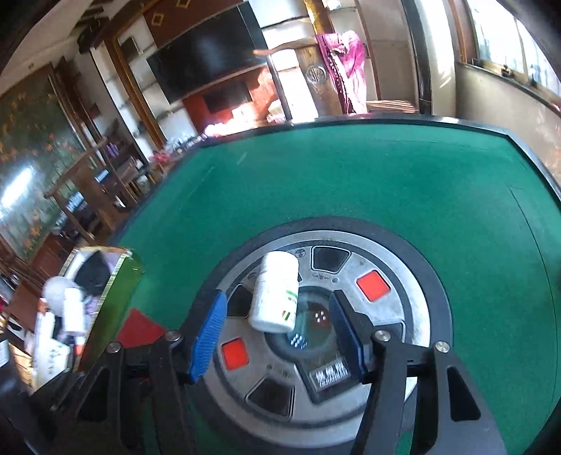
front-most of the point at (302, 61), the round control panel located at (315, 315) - the round control panel located at (315, 315)
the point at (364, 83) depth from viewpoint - 74.3 cm
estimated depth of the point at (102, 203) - 88.0 cm
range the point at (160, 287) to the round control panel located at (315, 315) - 19.1 cm
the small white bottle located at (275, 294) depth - 14.5 cm
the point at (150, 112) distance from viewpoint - 200.4 cm
